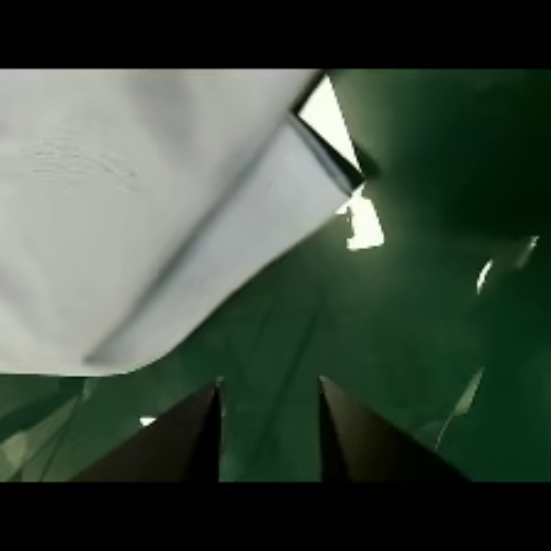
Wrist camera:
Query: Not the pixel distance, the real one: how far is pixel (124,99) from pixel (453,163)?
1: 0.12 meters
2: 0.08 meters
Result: 1: 0.12 meters
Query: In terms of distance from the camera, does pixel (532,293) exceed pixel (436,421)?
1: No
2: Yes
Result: 1: No
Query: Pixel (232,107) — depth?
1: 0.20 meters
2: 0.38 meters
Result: 1: 0.20 meters
